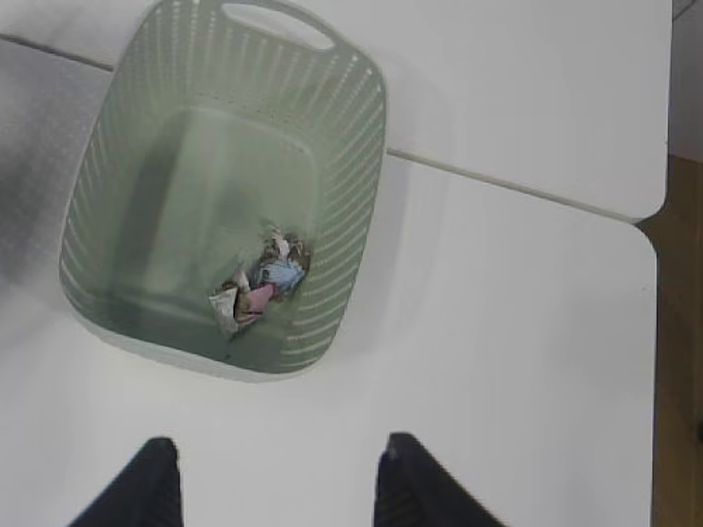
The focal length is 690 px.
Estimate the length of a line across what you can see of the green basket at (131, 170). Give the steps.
Physical size ≈ 15.9 cm
Opposite edges: (88, 143), (370, 222)
Size in the image = √((370 - 88)² + (222 - 143)²) = 293 px
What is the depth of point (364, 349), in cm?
45.6
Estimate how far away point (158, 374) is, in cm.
42.4
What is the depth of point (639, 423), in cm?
48.2
